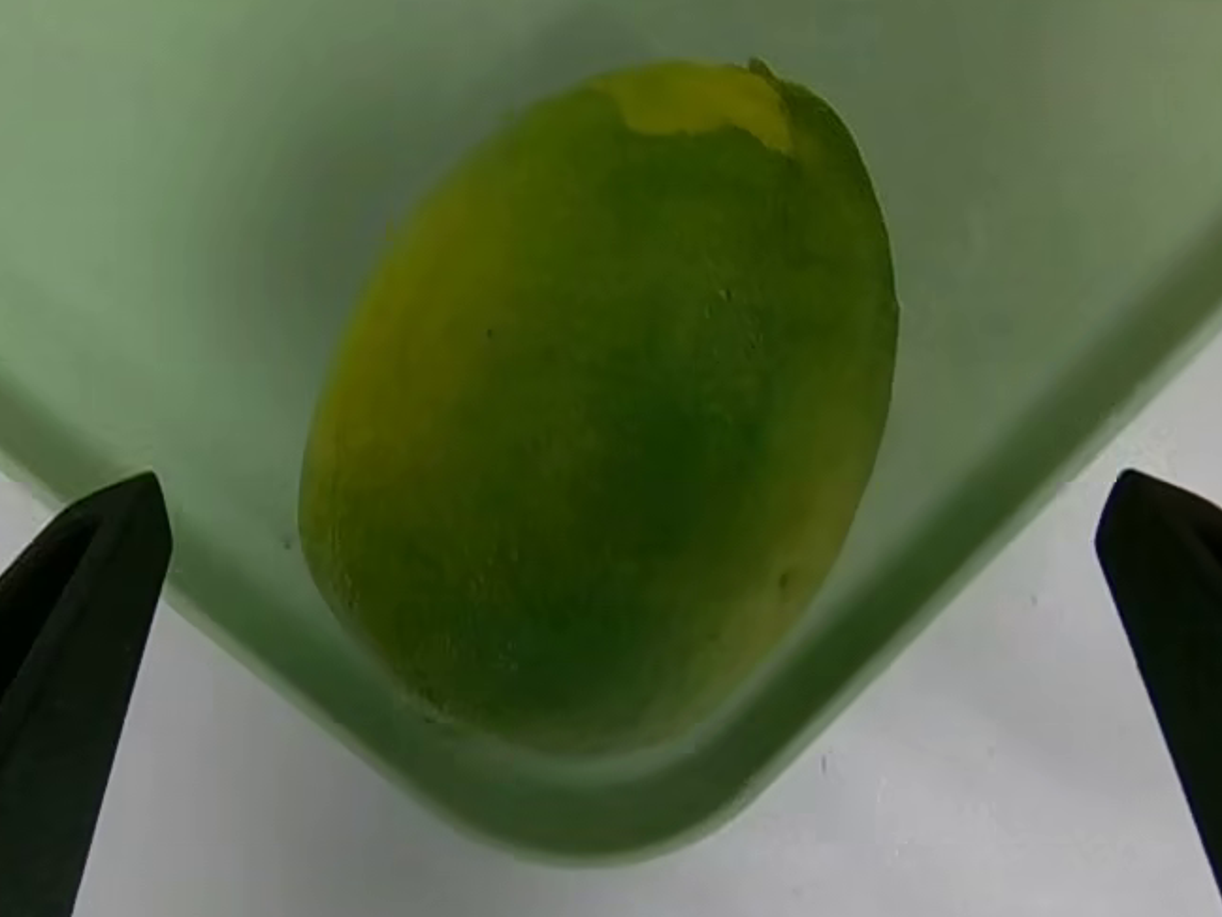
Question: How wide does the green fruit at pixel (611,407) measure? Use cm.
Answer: 5.9cm

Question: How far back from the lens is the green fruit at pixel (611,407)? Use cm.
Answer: 11.8cm

